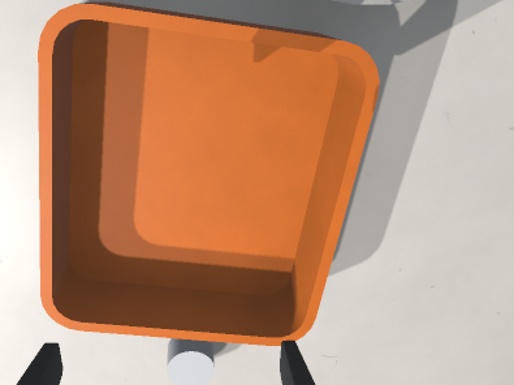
Is the gap between the fingertips and the cylinder at <190, 362> smaller than 30 cm? Yes or no? -> Yes.
How would you describe where the tray at <193, 171> is, relative to the fingers, on all three gripper axes in centimetres? -> Right by 0.4 cm, up by 0.1 cm and forward by 15.6 cm.
How far in the gripper's pointing direction does pixel <380, 47> lie beyond the fingertips in centimetres? -> Around 16.4 cm.
sideways move needed to align with pixel <380, 47> in centimetres? -> Right by 10.4 cm.
After going 40 cm forward, am I still short of pixel <336, 27>? Yes or no? -> No.
Looking down from my wrist, is pixel <336, 27> off to my left? Yes or no? -> No.
